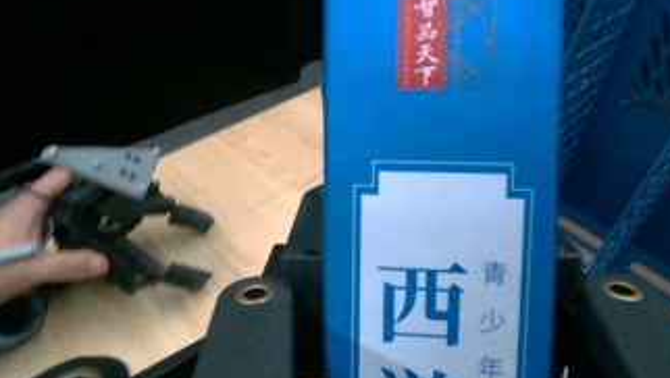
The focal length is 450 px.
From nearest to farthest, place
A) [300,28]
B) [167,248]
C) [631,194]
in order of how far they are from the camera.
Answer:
[631,194] → [167,248] → [300,28]

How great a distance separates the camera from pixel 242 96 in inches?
61.24

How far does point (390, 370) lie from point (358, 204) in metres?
0.026

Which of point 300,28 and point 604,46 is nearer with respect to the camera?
point 604,46

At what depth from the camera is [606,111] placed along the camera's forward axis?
15.12 inches

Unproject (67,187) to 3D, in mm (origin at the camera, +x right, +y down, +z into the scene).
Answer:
(-214, -1, 380)

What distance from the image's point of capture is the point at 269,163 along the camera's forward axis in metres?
0.565

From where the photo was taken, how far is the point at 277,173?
54.9 cm

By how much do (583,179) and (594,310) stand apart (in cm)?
42.7

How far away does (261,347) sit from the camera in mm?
62

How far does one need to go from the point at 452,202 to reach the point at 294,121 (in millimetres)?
571

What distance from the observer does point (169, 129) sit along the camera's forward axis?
143.1 centimetres

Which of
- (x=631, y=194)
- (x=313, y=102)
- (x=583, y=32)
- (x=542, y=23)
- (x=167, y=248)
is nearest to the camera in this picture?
(x=542, y=23)

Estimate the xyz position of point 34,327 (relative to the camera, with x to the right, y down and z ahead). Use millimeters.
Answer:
(-252, 117, 403)

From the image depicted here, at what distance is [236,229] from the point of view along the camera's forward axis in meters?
0.491

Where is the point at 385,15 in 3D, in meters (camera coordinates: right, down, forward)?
(0.007, -0.025, 0.064)

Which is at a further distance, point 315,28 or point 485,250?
point 315,28

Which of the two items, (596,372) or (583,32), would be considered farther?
(583,32)

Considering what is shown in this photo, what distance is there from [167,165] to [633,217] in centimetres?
49.7

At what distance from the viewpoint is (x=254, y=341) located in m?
0.063

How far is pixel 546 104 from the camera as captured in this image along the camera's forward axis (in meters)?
0.061

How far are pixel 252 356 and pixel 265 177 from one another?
0.491 metres

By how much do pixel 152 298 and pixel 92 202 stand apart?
11.3cm
